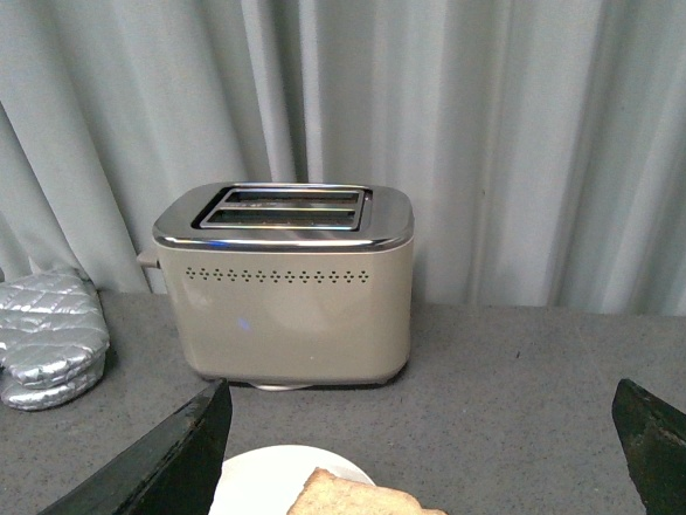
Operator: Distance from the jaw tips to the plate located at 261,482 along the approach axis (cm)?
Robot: ~18.9 cm.
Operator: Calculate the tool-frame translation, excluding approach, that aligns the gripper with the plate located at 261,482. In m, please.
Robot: Left: 0.108 m, down: 0.282 m.
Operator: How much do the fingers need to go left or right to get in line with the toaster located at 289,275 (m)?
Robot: Left: 0.086 m.
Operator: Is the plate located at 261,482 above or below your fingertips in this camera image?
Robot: Below.
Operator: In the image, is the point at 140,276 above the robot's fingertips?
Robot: Yes.
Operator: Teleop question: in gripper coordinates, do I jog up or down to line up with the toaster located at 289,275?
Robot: Down.
